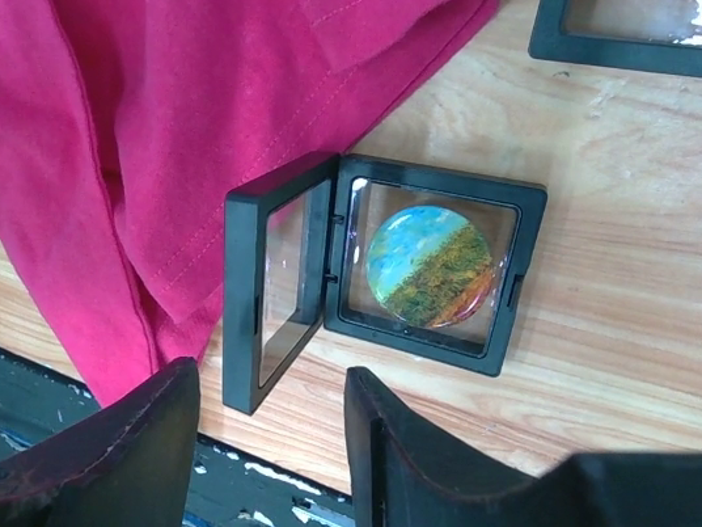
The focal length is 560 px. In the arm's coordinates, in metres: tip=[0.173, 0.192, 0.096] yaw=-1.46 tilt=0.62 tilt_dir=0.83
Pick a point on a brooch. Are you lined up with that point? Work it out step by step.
Brooch: pixel (430, 266)
Going straight down, the gripper lands at: (367, 271)
Offset right in the picture ≈ 0.026 m
Offset up in the picture ≈ 0.010 m
Picture right, in the arm's axes = (cos(yaw), sin(yaw)) = (cos(-1.46), sin(-1.46)) = (0.111, -0.994)
Picture up, in the arm's axes = (-sin(yaw), cos(yaw)) = (0.994, 0.111)
Move = offset right * picture right + offset up * picture up = 0.026 * (0.111, -0.994) + 0.010 * (0.994, 0.111) = (0.013, -0.025) m
Target = tip + move = (0.173, 0.192) + (0.013, -0.025) = (0.186, 0.167) m
Length of the move = sqrt(0.013^2 + (-0.025)^2) = 0.028 m
Lined up (within 0.02 m)? 0.028 >= 0.02, so no
